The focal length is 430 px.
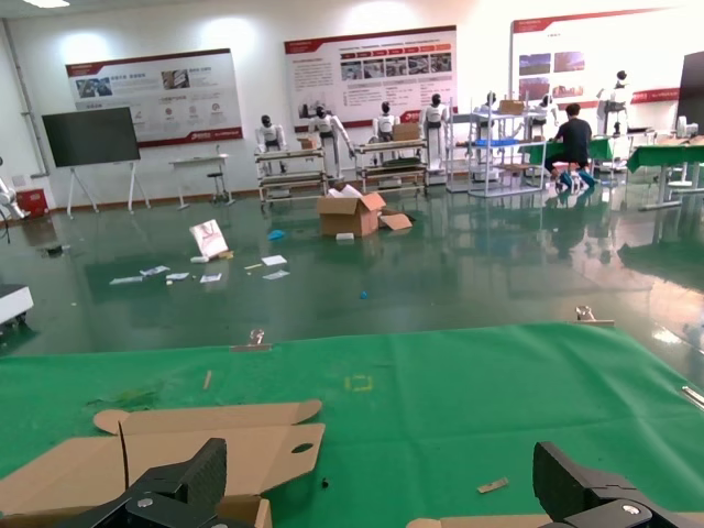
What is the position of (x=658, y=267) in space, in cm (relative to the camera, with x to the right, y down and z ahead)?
(234.6, 0.9, 329.3)

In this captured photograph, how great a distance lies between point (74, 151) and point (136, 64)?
1.665 meters

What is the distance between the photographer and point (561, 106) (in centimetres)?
642.7

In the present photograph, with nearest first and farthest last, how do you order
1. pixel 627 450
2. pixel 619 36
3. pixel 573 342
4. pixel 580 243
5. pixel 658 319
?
pixel 627 450
pixel 573 342
pixel 658 319
pixel 580 243
pixel 619 36

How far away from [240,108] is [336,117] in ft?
5.097

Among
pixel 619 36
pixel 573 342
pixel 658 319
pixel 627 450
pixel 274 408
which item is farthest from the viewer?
pixel 619 36

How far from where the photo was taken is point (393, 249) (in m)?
4.130

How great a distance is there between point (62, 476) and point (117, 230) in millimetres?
6002

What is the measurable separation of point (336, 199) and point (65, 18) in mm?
5450

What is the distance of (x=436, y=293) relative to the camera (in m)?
3.075

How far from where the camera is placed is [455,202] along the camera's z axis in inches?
239.65

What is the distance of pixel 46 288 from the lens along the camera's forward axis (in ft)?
11.975

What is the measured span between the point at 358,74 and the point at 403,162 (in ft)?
5.203

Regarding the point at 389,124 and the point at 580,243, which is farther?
the point at 389,124

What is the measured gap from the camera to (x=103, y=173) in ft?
22.525

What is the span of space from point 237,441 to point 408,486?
0.679 ft

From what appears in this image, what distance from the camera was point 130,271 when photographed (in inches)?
156.66

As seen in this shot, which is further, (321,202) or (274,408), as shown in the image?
(321,202)

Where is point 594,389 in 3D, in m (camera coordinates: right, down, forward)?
(0.317, 0.163, 0.563)

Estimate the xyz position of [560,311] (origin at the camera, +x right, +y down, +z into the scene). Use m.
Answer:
(1.291, 0.283, 2.689)

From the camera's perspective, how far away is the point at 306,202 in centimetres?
668.1

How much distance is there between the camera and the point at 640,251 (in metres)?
3.670
